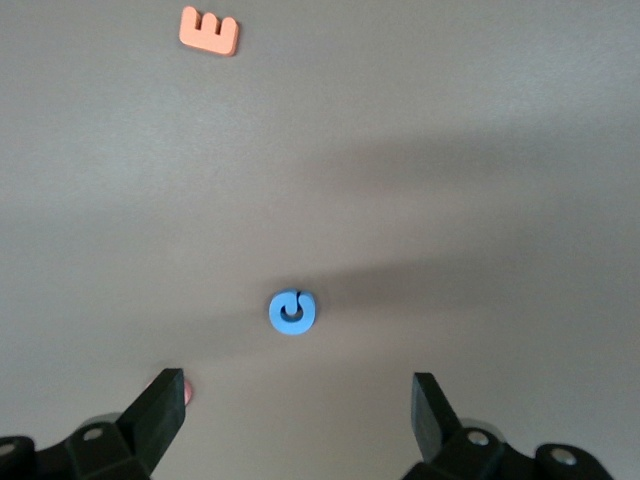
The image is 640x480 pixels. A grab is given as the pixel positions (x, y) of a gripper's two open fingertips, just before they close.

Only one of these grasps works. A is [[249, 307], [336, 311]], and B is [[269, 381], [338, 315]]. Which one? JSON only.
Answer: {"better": "A", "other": "misses"}

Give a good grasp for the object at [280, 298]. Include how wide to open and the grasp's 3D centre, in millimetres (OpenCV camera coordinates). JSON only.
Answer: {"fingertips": [[256, 307], [328, 312]], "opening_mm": 51, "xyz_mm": [-21, 46, 272]}

